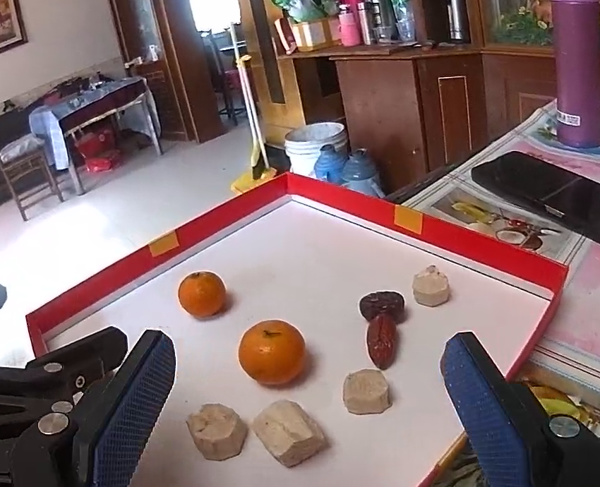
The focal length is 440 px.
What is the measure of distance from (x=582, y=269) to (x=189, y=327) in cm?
27.6

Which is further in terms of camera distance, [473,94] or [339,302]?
[473,94]

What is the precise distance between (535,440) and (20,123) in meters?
4.727

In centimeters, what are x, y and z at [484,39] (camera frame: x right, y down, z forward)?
(64.3, -70.2, 129.3)

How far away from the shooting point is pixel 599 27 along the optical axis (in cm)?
35.9

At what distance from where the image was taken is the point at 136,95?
3.438 meters

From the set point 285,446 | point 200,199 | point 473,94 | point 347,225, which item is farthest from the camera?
point 200,199

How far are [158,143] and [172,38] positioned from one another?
947 millimetres

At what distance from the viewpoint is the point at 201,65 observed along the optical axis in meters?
3.517

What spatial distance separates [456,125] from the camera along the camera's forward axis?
1479 millimetres

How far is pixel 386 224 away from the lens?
329 mm

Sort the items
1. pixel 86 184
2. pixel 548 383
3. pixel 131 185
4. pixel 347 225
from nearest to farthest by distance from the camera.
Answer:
pixel 548 383 < pixel 347 225 < pixel 131 185 < pixel 86 184

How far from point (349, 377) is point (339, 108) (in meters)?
2.158

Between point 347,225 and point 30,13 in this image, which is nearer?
point 347,225

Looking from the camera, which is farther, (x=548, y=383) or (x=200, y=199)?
(x=200, y=199)

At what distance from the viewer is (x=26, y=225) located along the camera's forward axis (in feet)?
9.426

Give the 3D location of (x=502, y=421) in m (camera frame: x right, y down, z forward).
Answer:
(0.042, 0.038, 0.078)

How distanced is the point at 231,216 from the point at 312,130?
5.816 ft

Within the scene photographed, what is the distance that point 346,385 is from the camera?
0.207 metres

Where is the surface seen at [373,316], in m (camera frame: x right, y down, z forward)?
(0.043, 0.043, 0.250)

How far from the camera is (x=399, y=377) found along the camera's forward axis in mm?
218

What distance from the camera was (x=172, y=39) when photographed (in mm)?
3291

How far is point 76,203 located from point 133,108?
119.4 centimetres
